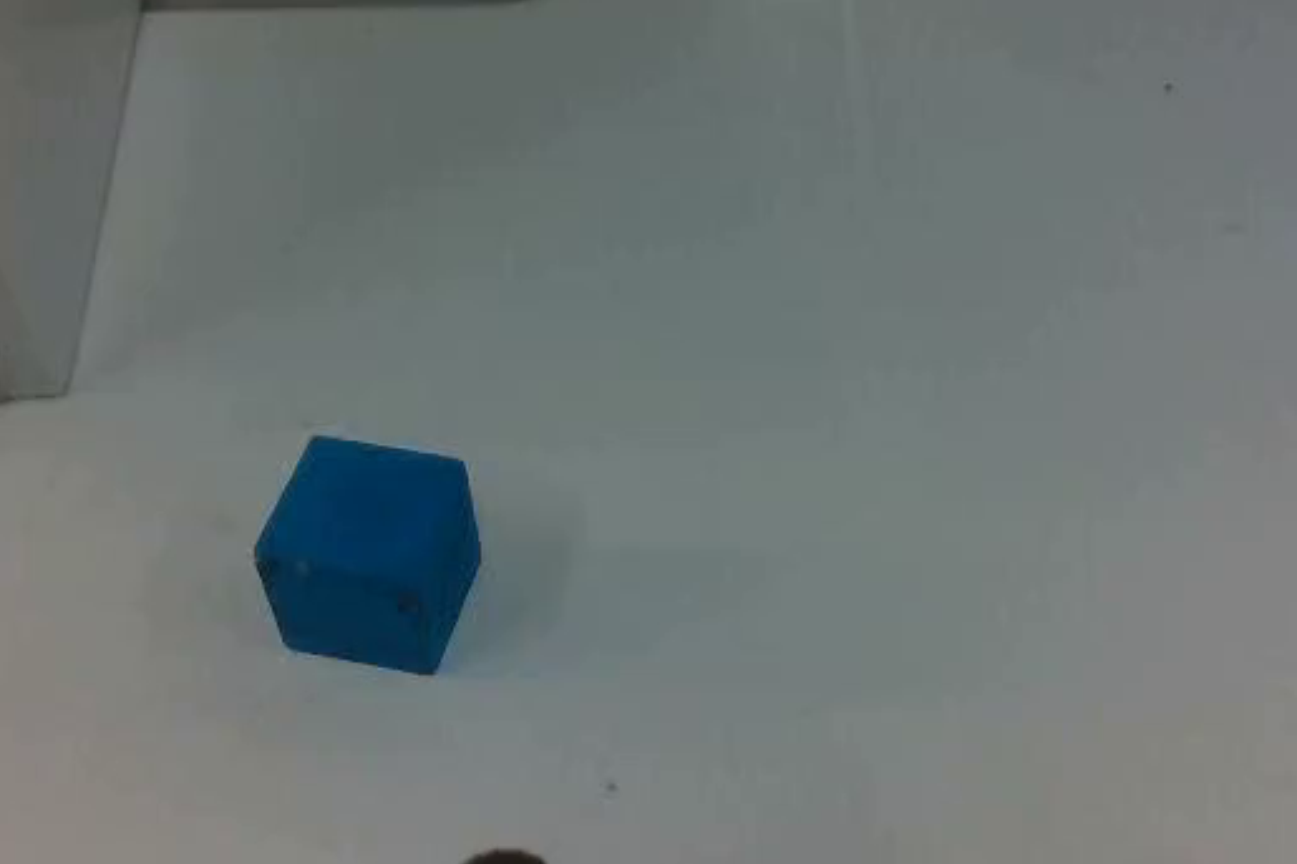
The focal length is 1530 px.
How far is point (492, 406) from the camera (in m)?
0.544
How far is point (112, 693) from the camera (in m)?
0.474
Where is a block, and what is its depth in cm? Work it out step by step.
Pixel: (371, 555)
Endpoints: (347, 658), (389, 446)
Span in the image = sqrt((389 - 347)**2 + (658 - 446)**2) = 216 px
True span ~ 6.7 cm
Distance from the camera = focal length * true span / span in the image = 1530 * 6.7 / 216 = 47.5 cm
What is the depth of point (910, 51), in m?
0.667
